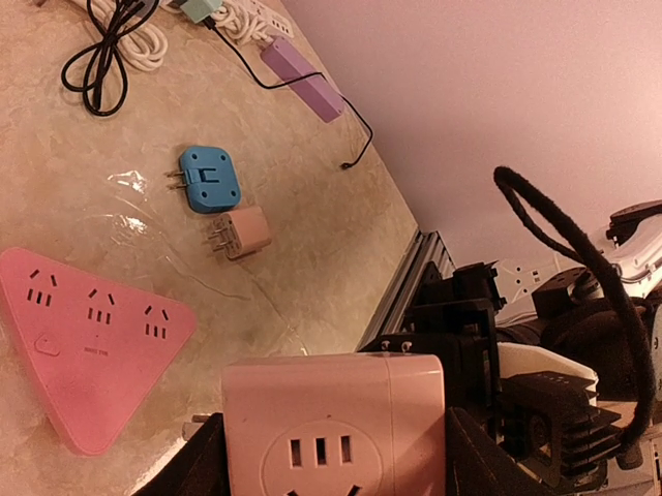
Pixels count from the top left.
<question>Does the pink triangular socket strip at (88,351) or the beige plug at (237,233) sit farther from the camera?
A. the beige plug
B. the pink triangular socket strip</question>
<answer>A.</answer>
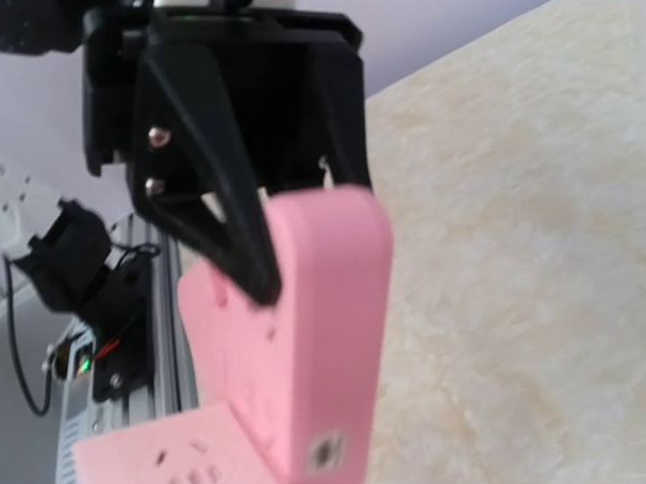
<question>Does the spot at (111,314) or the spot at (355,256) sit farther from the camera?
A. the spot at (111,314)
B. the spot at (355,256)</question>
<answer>A.</answer>
